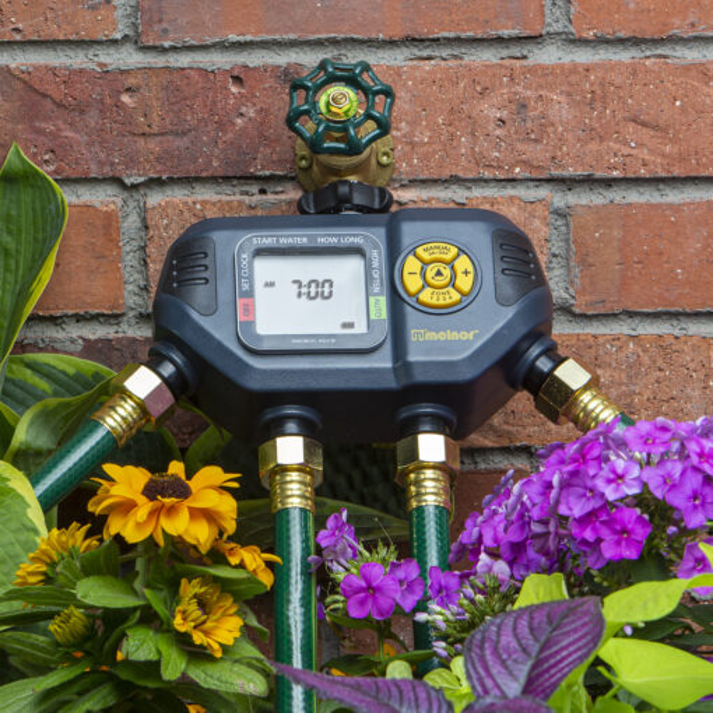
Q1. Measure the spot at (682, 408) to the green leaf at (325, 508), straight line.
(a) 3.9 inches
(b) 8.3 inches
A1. (b)

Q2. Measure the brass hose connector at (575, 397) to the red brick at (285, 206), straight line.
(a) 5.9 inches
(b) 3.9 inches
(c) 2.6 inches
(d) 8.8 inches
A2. (d)

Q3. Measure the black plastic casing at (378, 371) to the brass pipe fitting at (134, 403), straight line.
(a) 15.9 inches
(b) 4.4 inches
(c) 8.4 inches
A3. (b)

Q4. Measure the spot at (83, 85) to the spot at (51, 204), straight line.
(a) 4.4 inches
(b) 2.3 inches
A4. (a)

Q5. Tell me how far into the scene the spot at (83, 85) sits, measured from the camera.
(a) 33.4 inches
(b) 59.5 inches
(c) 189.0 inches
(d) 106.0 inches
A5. (a)

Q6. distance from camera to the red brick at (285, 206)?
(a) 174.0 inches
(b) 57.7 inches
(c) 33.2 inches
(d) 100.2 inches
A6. (c)

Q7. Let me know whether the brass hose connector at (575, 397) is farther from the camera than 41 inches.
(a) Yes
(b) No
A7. (b)

